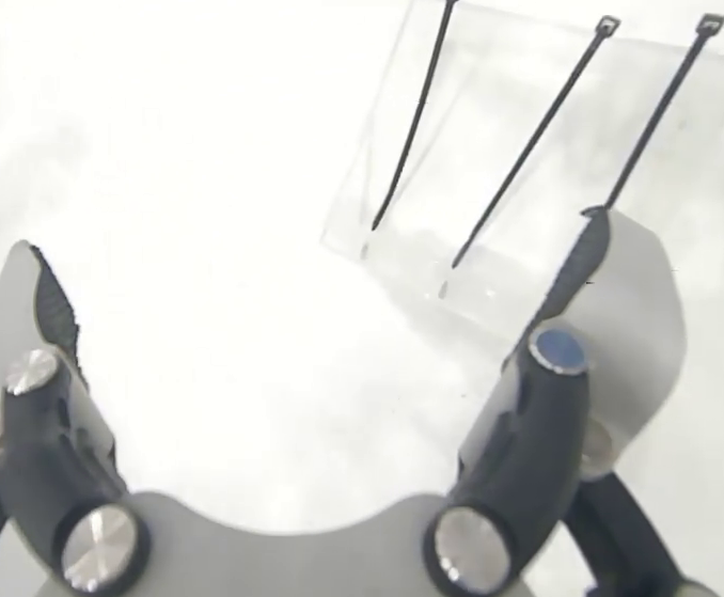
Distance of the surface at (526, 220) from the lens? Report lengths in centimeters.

It's about 18.5 centimeters away.

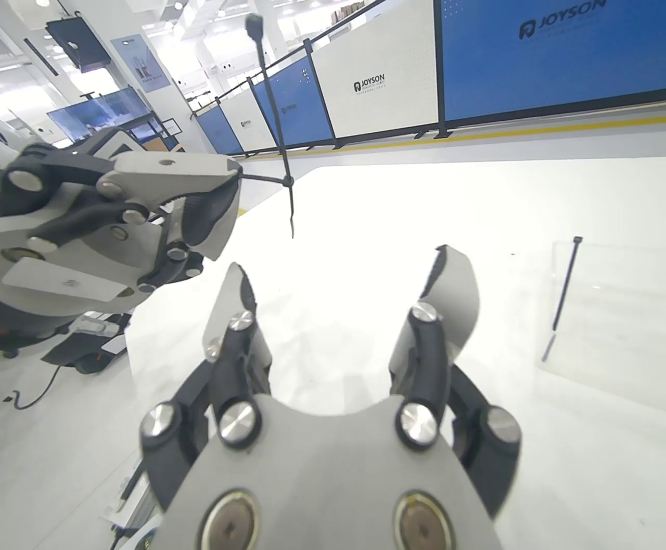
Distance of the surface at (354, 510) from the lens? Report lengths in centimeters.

It's about 4.6 centimeters away.

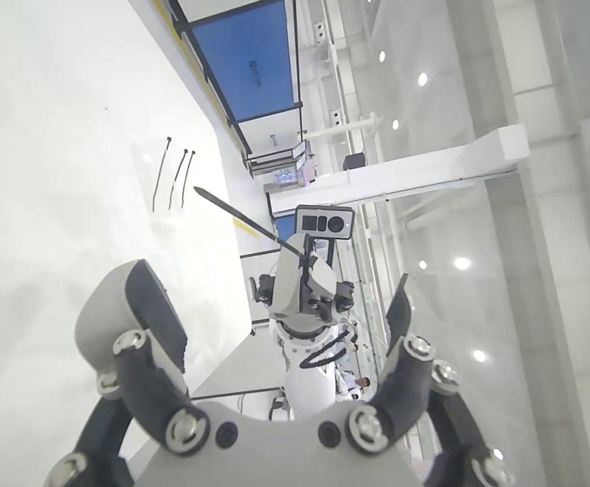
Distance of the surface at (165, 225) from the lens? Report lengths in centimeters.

It's about 34.9 centimeters away.

